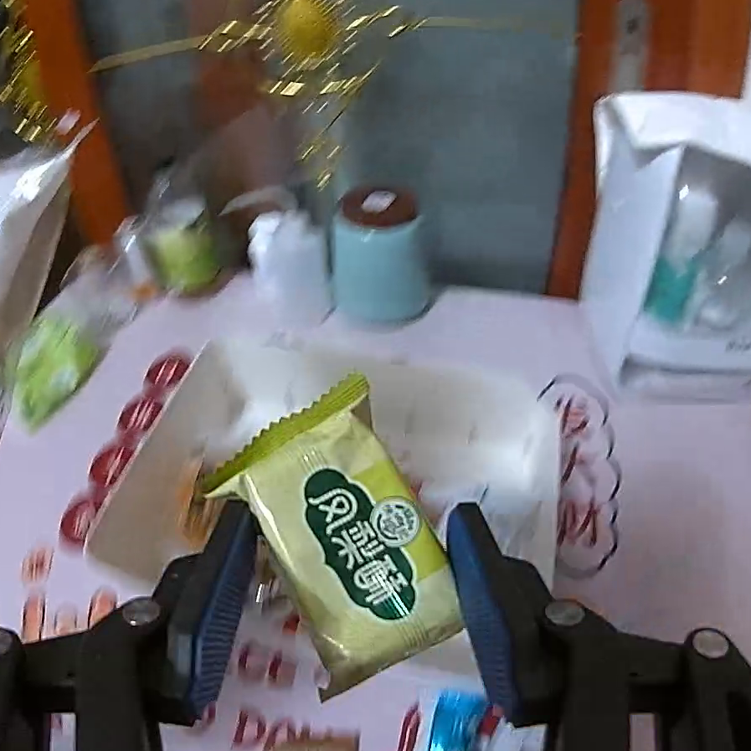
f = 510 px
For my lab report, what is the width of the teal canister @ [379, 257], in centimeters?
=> 10.1 centimeters.
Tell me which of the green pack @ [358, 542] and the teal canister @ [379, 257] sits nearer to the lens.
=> The green pack.
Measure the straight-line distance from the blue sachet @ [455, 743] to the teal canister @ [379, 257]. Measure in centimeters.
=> 45.2 centimeters.
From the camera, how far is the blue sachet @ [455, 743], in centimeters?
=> 27.0 centimeters.
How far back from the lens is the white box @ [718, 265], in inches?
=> 14.7 inches.
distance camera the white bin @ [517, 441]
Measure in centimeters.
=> 44.8 centimeters.
